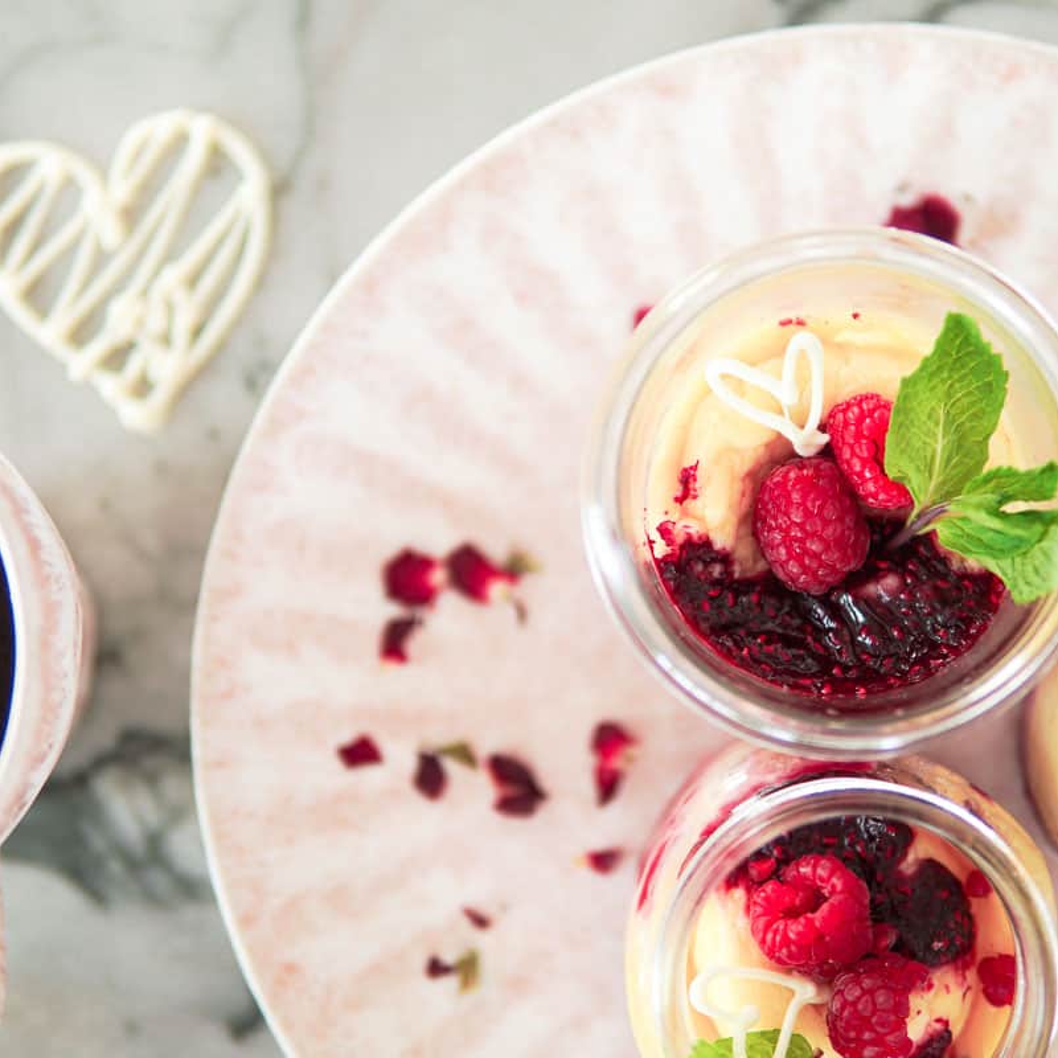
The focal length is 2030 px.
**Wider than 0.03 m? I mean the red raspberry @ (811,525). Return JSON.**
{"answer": false}

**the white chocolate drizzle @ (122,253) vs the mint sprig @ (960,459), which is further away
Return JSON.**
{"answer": "white chocolate drizzle"}

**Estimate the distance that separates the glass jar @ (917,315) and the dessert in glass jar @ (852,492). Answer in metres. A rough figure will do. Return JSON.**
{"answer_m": 0.04}

